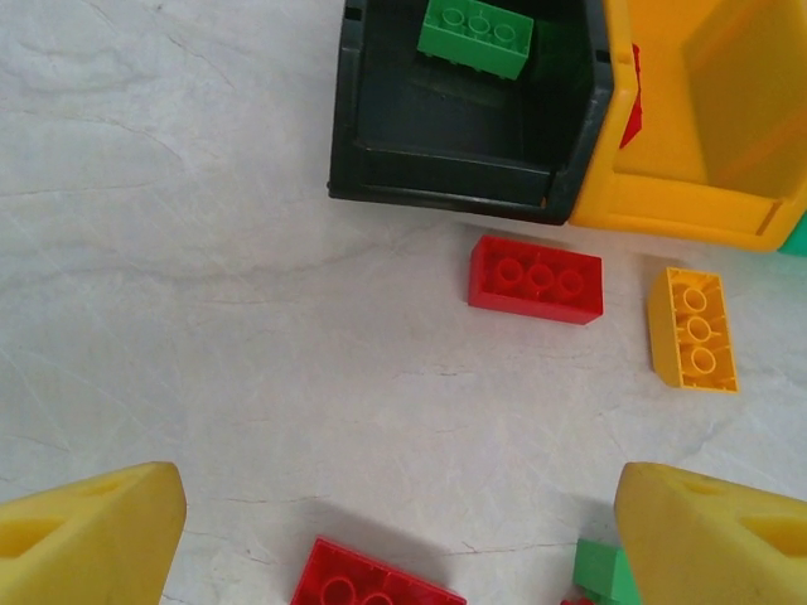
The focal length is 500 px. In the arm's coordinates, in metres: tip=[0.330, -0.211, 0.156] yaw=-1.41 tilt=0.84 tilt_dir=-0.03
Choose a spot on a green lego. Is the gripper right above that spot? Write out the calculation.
Green lego: pixel (474, 34)
Spot straight below the gripper: (337, 493)
Gap right in the image ~ 0.069 m
Gap up in the image ~ 0.249 m
Image right, in the arm's axes = (cos(yaw), sin(yaw)) = (cos(-1.41), sin(-1.41)) = (0.160, -0.987)
Image up, in the arm's axes = (-sin(yaw), cos(yaw)) = (0.987, 0.160)
Move = gap right * image right + gap up * image up = 0.069 * (0.160, -0.987) + 0.249 * (0.987, 0.160) = (0.257, -0.028) m
New position = tip + move = (0.330, -0.211) + (0.257, -0.028) = (0.587, -0.239) m
Length of the move = sqrt(0.257**2 + (-0.028)**2) = 0.259 m
Lined up (within 0.02 m)? 0.259 >= 0.02, so no
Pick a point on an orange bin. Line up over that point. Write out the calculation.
Orange bin: pixel (713, 170)
Spot straight below the gripper: (337, 493)
Gap right in the image ~ 0.223 m
Gap up in the image ~ 0.183 m
Image right, in the arm's axes = (cos(yaw), sin(yaw)) = (cos(-1.41), sin(-1.41)) = (0.160, -0.987)
Image up, in the arm's axes = (-sin(yaw), cos(yaw)) = (0.987, 0.160)
Move = gap right * image right + gap up * image up = 0.223 * (0.160, -0.987) + 0.183 * (0.987, 0.160) = (0.216, -0.191) m
New position = tip + move = (0.330, -0.211) + (0.216, -0.191) = (0.546, -0.402) m
Length of the move = sqrt(0.216**2 + (-0.191)**2) = 0.288 m
Lined up to begin with (within 0.02 m)? 0.288 >= 0.02, so no
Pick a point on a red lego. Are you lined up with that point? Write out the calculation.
Red lego: pixel (520, 277)
Spot straight below the gripper: (337, 493)
Gap right in the image ~ 0.084 m
Gap up in the image ~ 0.098 m
Image right, in the arm's axes = (cos(yaw), sin(yaw)) = (cos(-1.41), sin(-1.41)) = (0.160, -0.987)
Image up, in the arm's axes = (-sin(yaw), cos(yaw)) = (0.987, 0.160)
Move = gap right * image right + gap up * image up = 0.084 * (0.160, -0.987) + 0.098 * (0.987, 0.160) = (0.110, -0.067) m
New position = tip + move = (0.330, -0.211) + (0.110, -0.067) = (0.440, -0.278) m
Length of the move = sqrt(0.110**2 + (-0.067)**2) = 0.129 m
Lined up (within 0.02 m)? 0.129 >= 0.02, so no
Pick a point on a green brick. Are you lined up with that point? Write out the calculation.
Green brick: pixel (797, 242)
Spot straight below the gripper: (337, 493)
Gap right in the image ~ 0.238 m
Gap up in the image ~ 0.122 m
Image right, in the arm's axes = (cos(yaw), sin(yaw)) = (cos(-1.41), sin(-1.41)) = (0.160, -0.987)
Image up, in the arm's axes = (-sin(yaw), cos(yaw)) = (0.987, 0.160)
Move = gap right * image right + gap up * image up = 0.238 * (0.160, -0.987) + 0.122 * (0.987, 0.160) = (0.158, -0.215) m
New position = tip + move = (0.330, -0.211) + (0.158, -0.215) = (0.488, -0.426) m
Length of the move = sqrt(0.158**2 + (-0.215)**2) = 0.267 m
Lined up (within 0.02 m)? 0.267 >= 0.02, so no
